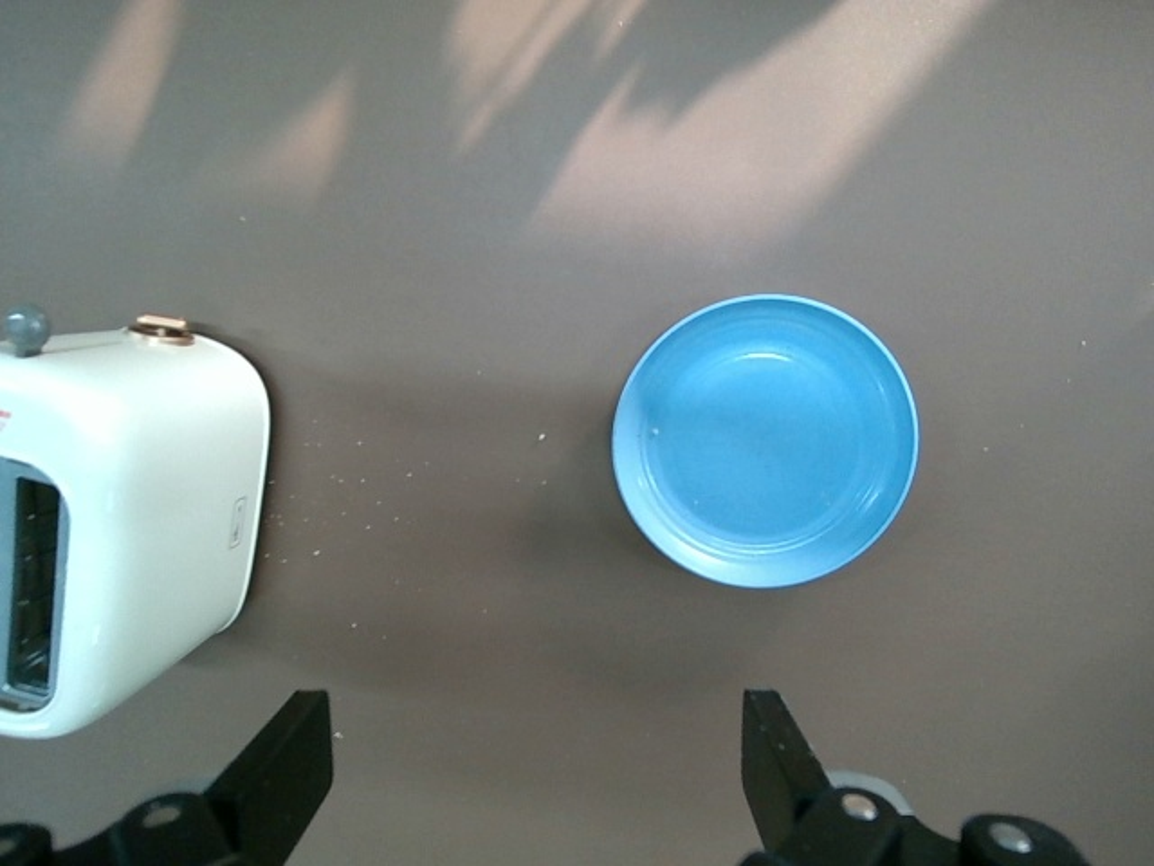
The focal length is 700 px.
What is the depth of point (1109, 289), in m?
0.447
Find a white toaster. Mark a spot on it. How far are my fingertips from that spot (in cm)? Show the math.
Where the fingertips would meet: at (539, 704), depth ≈ 16.4 cm
White toaster: at (134, 428), depth ≈ 37.2 cm
Ahead = object depth − fingertip depth = 37.2 − 16.4 = 20.8 cm
Right of the fingertips ≈ -23.1 cm
Down from the fingertips ≈ -6.9 cm
Straight-line distance = √(ahead² + right² + down²) = √(20.8² + (-23.1)² + (-6.9)²) = 31.8 cm
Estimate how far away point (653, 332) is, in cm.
47.8
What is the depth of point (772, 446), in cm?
48.0
